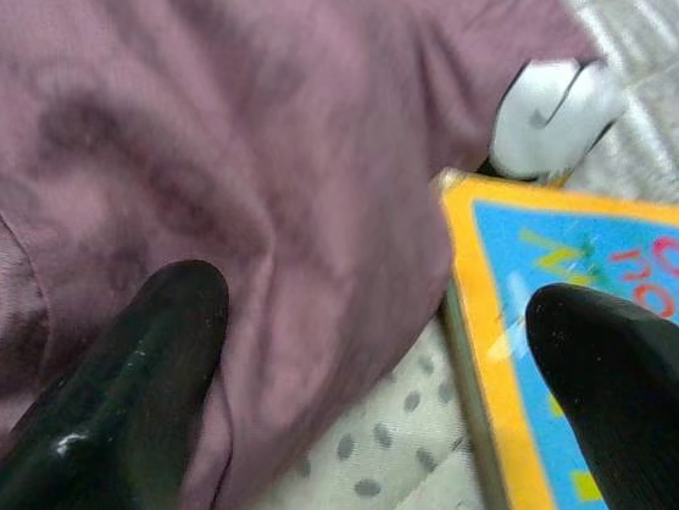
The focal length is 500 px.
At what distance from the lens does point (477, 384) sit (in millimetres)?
171

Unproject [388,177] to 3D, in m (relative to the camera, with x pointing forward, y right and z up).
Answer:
(0.127, 0.012, 0.020)

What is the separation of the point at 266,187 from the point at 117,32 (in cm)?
4.3

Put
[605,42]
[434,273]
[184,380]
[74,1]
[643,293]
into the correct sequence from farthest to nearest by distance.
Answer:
[605,42] → [643,293] → [434,273] → [74,1] → [184,380]

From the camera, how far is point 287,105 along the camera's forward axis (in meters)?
0.112

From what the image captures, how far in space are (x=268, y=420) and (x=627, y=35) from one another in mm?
456

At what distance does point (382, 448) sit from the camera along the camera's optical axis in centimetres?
16.1

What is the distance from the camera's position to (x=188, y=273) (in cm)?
8.7

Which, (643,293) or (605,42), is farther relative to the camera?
(605,42)

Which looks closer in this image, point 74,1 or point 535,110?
point 74,1

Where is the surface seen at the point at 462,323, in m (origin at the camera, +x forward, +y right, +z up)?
(0.183, 0.046, -0.026)

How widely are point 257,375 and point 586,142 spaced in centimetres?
21.9

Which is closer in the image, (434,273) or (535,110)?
(434,273)

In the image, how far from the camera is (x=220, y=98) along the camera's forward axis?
0.112 metres

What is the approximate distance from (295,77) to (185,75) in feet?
0.078

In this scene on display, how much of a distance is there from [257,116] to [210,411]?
64 mm

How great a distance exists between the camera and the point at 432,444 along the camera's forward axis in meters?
0.164

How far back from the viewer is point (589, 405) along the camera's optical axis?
80 mm

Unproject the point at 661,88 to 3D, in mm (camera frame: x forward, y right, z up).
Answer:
(362, 238, 123)

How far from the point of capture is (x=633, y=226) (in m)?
0.238

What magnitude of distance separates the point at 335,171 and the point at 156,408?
64mm

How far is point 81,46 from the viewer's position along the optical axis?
0.318 ft

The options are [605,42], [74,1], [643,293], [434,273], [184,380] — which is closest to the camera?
[184,380]
